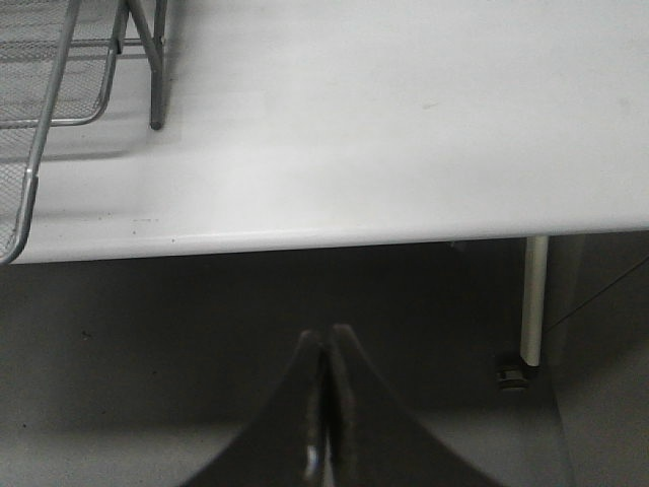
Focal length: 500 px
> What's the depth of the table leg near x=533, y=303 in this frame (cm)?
about 89.6 cm
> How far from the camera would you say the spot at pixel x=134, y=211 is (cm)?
about 41.0 cm
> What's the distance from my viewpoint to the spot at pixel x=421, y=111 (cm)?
about 44.8 cm
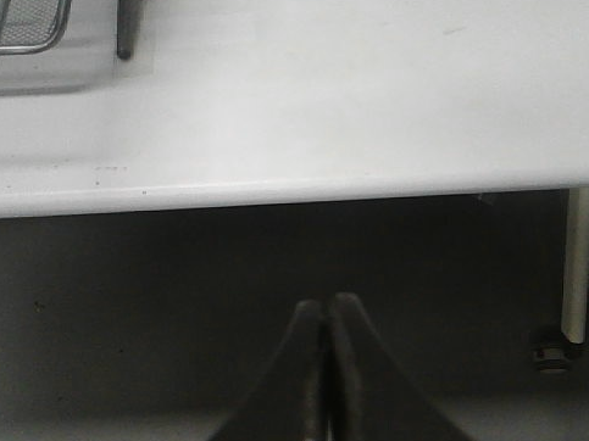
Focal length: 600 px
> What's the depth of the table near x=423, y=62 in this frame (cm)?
about 42.8 cm
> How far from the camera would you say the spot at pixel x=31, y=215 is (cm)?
about 41.2 cm
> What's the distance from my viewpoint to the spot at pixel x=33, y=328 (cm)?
about 119.1 cm
